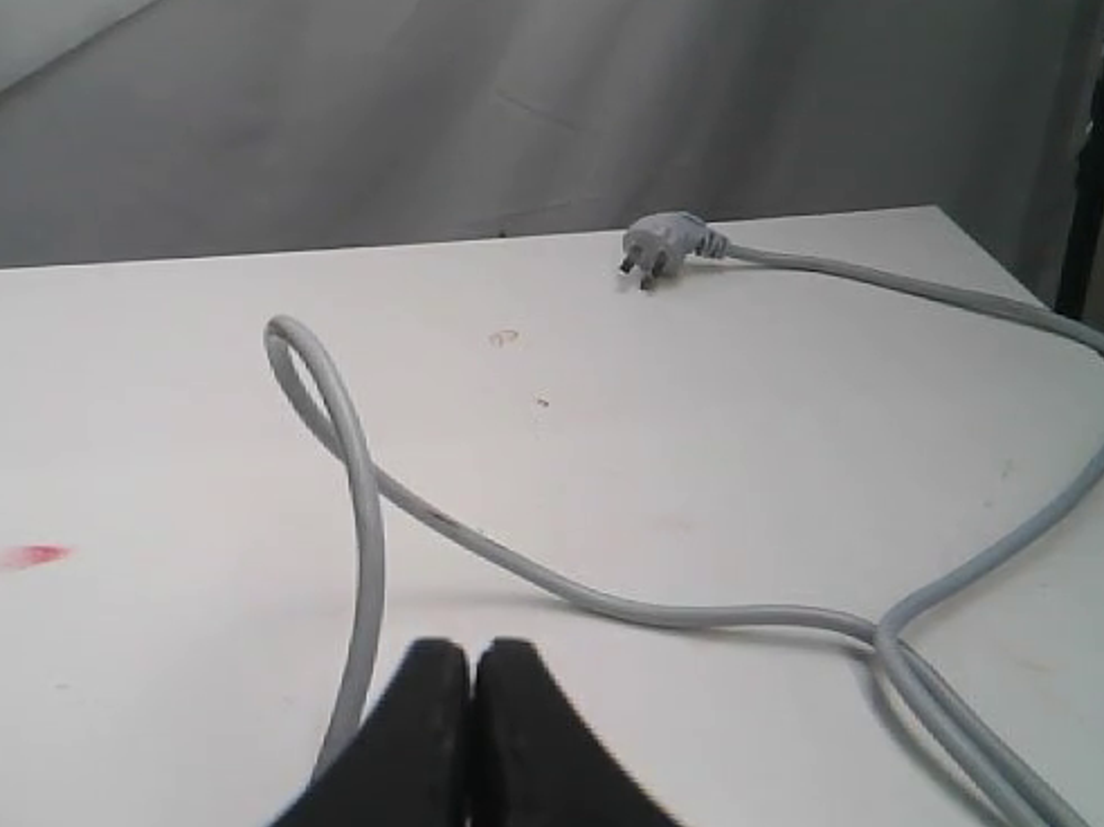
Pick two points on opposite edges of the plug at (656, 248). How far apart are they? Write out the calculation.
Actual size ≈ 5.7 cm
Edges: (619, 265), (710, 225)
Size in pixels = √((710 − 619)² + (265 − 225)²) = 99 px
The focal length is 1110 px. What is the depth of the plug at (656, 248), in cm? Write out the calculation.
Depth = focal length × actual size ÷ size in pixels = 1110 × 5.7 ÷ 99 = 63.9 cm
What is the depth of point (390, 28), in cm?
89.6
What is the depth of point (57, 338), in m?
0.600
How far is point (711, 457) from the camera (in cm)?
47.7
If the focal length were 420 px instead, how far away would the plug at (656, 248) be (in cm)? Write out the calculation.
Depth = focal length × actual size ÷ size in pixels = 420 × 5.7 ÷ 99 = 24.2 cm
